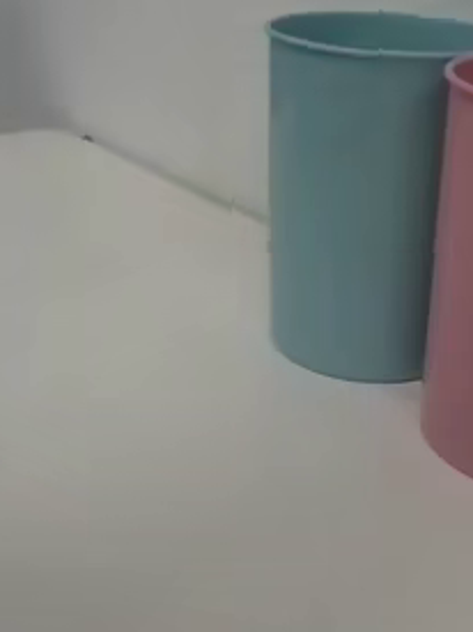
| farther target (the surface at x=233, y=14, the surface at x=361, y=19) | the surface at x=233, y=14 |
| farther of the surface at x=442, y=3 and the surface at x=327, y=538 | the surface at x=442, y=3 |
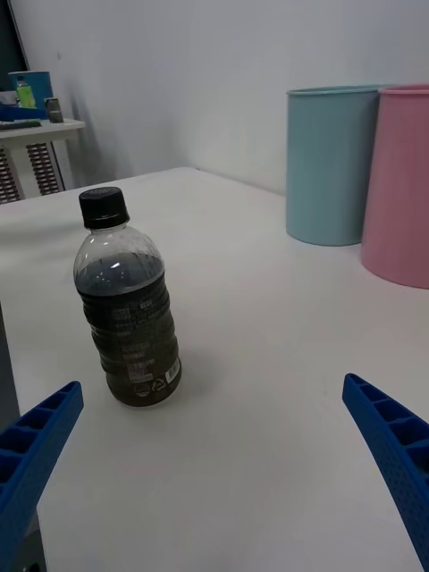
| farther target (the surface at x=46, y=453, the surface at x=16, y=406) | the surface at x=16, y=406 |
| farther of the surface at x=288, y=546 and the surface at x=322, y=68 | the surface at x=322, y=68 |
